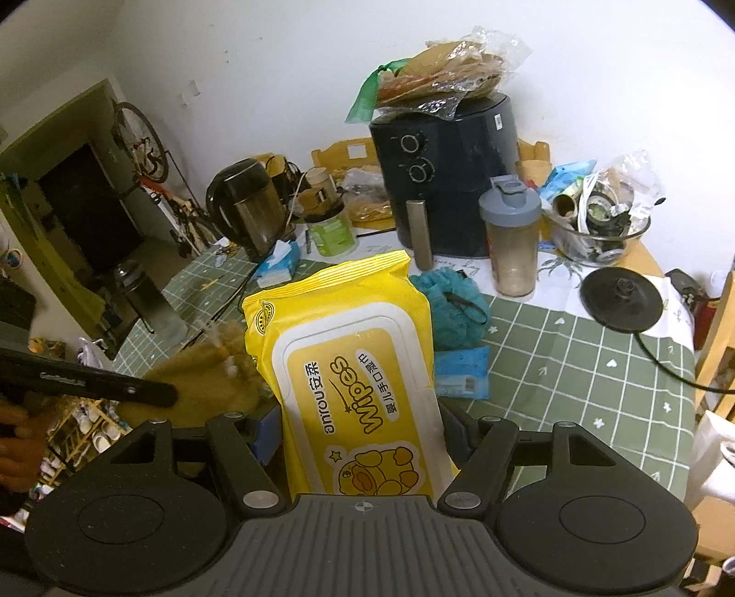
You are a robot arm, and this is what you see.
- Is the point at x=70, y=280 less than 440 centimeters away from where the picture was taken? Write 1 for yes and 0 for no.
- 1
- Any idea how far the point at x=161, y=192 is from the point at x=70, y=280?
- Straight line: 107.2 centimeters.
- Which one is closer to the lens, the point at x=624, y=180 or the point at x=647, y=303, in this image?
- The nearer one is the point at x=647, y=303.
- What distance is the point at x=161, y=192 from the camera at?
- 179.3 centimeters or so.
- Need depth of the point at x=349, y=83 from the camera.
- 84.1 centimeters or so.
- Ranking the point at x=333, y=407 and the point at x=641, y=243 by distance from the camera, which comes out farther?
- The point at x=641, y=243, it's more distant.
